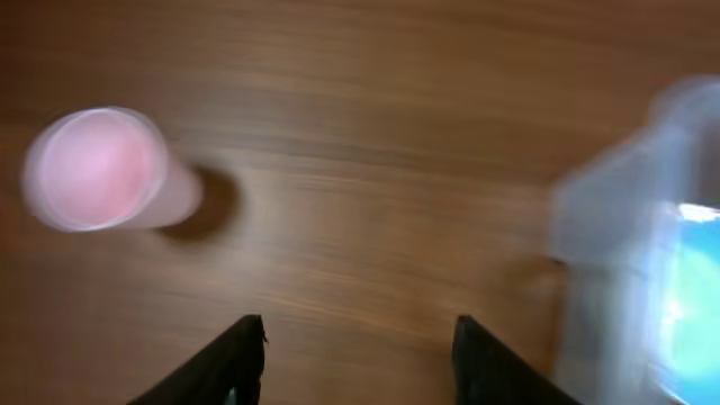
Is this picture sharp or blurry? The picture is quite blurry, with soft edges on the objects.
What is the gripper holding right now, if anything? Nothing, it's empty
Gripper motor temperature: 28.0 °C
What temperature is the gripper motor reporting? The gripper motor is reporting 28.0 °C.
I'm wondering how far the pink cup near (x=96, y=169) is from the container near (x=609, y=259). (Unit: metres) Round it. 0.40 m
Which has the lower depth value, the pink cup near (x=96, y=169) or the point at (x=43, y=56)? the pink cup near (x=96, y=169)
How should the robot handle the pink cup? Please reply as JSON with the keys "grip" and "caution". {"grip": "close the fingers gently around the sides", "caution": "avoid squeezing hard or tipping it over"}
